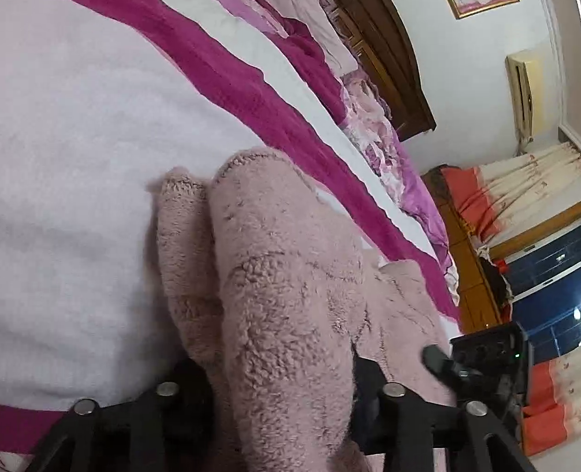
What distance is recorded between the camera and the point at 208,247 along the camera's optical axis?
9.3 cm

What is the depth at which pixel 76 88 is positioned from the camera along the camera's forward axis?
0.273 feet

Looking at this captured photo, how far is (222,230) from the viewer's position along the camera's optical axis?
8.7cm

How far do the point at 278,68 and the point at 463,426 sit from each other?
513mm

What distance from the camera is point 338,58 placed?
1314 mm

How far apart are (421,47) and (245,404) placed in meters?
2.16

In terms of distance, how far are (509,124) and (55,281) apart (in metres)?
2.94

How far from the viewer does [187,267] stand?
88mm

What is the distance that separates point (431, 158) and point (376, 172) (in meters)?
1.96

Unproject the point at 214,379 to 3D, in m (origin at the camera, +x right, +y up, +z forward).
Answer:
(-0.023, -0.042, 0.075)

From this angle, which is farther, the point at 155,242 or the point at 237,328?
the point at 155,242

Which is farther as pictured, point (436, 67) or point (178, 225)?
point (436, 67)

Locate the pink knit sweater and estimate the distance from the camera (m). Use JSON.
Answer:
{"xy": [281, 312], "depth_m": 0.072}

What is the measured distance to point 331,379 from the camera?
7.1cm

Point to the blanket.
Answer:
(25, 181)

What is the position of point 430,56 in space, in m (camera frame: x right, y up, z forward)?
(0.971, 1.275, 1.536)

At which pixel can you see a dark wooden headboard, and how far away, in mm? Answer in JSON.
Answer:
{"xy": [379, 27], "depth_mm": 1374}

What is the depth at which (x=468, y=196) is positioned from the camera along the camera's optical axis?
2.14 m

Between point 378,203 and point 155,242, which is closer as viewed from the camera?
point 155,242

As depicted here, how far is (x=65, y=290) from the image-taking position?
5.9 centimetres
